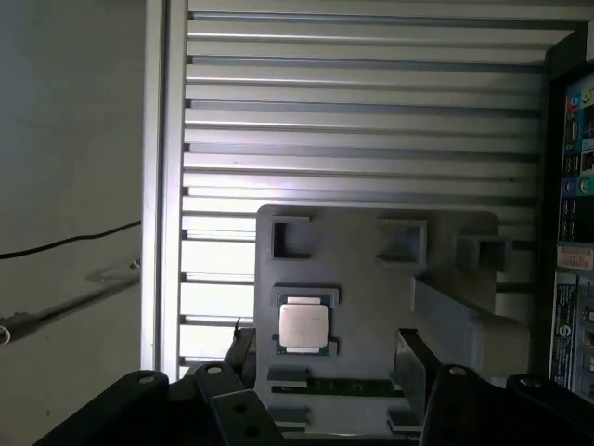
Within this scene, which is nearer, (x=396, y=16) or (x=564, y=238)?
(x=564, y=238)

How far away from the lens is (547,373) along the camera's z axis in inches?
12.47

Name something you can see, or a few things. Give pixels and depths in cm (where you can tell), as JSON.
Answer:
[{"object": "cpu", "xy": [304, 324], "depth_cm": 31.7}, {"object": "cable", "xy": [66, 241]}]

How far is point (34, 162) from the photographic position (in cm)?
118.0

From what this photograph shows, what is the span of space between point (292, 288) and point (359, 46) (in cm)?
22.4

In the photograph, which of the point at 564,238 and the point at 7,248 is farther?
the point at 7,248

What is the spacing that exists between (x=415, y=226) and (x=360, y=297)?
8.4cm

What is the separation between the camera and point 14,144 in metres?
1.179

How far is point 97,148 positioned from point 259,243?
1076 millimetres

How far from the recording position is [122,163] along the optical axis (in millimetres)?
1174

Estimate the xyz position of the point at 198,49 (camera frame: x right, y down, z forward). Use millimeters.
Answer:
(-91, -162, 331)

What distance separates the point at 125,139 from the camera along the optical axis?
1.172m

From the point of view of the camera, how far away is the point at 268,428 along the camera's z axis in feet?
0.248

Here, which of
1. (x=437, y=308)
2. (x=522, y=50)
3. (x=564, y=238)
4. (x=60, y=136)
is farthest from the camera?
(x=60, y=136)

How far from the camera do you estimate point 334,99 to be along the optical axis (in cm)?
33.1

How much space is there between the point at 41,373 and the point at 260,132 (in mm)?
1312

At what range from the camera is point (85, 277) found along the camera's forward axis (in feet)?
3.880

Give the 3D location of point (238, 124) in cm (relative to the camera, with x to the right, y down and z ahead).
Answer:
(-5.4, -9.4, 33.4)
